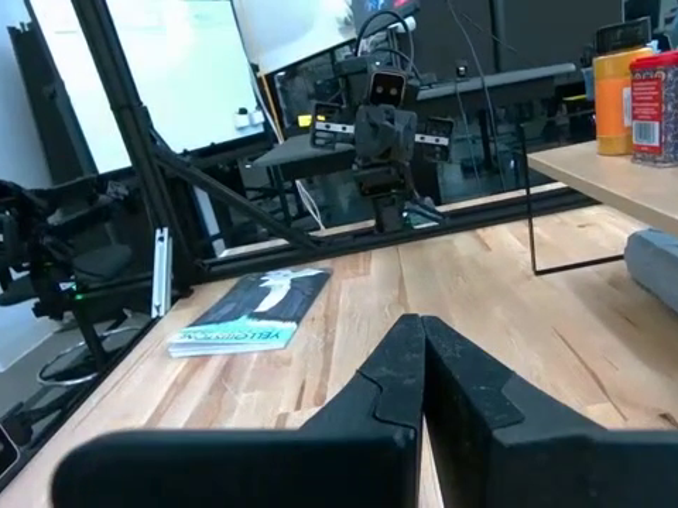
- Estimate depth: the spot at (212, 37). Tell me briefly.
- Around 3165 mm.
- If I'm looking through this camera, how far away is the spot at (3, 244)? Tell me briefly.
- 770 mm or so.
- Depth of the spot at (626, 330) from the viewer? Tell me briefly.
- It's 389 mm away.
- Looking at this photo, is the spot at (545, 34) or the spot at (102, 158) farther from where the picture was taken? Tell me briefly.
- The spot at (102, 158) is further away.
